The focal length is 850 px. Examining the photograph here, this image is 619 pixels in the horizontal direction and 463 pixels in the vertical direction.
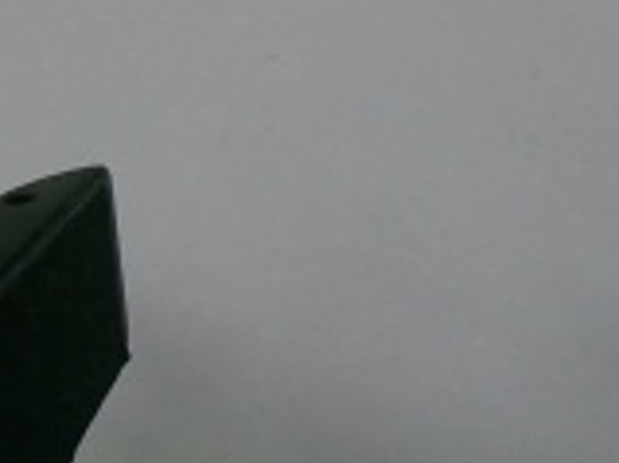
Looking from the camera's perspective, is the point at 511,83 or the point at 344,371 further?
the point at 511,83

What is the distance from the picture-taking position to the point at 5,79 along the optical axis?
186 mm

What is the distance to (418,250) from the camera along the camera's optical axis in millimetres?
164

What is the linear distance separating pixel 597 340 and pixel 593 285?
1.1 centimetres

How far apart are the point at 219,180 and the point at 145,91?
0.03 meters

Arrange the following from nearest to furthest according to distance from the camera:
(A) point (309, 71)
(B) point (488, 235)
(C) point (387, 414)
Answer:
1. (C) point (387, 414)
2. (B) point (488, 235)
3. (A) point (309, 71)

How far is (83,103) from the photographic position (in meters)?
0.18

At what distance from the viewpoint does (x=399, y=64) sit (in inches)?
7.72

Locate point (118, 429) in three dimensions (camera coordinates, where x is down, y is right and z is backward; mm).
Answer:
(31, -29, -141)

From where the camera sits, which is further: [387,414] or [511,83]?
[511,83]

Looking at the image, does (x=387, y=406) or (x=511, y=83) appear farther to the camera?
(x=511, y=83)

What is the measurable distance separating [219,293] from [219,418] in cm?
2.4

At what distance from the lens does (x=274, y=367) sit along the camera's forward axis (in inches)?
5.87

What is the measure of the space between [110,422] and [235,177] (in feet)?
0.17

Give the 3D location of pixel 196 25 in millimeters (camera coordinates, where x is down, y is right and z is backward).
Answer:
(-49, -26, -200)

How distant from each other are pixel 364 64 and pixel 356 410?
0.280 feet

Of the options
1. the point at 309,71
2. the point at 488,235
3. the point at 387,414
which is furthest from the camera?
the point at 309,71

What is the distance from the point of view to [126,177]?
0.17m

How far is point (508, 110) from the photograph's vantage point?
189 millimetres

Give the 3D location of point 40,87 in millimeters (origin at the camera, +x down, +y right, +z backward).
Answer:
(-31, -57, -185)

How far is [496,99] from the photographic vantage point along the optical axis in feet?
0.63

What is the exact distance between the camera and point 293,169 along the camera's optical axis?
17.5 centimetres

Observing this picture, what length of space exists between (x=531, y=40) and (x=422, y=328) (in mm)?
89
